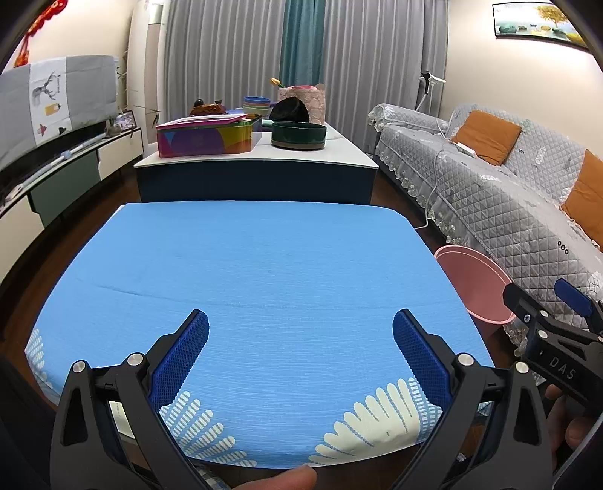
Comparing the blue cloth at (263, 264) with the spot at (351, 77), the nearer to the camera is the blue cloth at (263, 264).
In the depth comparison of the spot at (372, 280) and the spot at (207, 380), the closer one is the spot at (207, 380).
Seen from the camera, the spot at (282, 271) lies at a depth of 0.339 metres.
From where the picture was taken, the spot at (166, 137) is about 0.439 metres away.
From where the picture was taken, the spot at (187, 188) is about 0.484 metres away.
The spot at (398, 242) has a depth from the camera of 0.422 metres.
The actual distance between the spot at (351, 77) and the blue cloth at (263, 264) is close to 2.230 metres.
